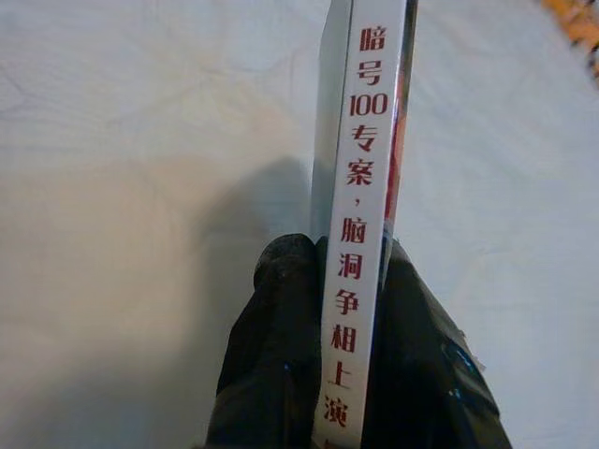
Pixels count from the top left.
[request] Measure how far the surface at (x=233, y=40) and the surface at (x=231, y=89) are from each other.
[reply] The 3D distance between the surface at (x=233, y=40) and the surface at (x=231, y=89) comes to 5.5 centimeters.
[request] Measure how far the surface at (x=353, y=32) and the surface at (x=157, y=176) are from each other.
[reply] The 3D distance between the surface at (x=353, y=32) and the surface at (x=157, y=176) comes to 17.0 centimeters.
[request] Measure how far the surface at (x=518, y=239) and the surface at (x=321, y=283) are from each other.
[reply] The 3D distance between the surface at (x=518, y=239) and the surface at (x=321, y=283) comes to 28.7 centimeters.
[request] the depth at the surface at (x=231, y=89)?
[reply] The distance from the camera to the surface at (x=231, y=89) comes out to 26.8 centimeters.
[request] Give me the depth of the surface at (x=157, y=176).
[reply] The z-distance from the camera to the surface at (x=157, y=176) is 21.1 centimeters.
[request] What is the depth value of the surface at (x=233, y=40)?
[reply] The surface at (x=233, y=40) lies at roughly 29.4 centimeters from the camera.
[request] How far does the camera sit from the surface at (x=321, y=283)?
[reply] The surface at (x=321, y=283) lies at roughly 7.1 centimeters from the camera.
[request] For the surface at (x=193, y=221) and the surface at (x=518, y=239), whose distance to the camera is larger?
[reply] Between the surface at (x=193, y=221) and the surface at (x=518, y=239), the object deeper in the scene is the surface at (x=518, y=239).
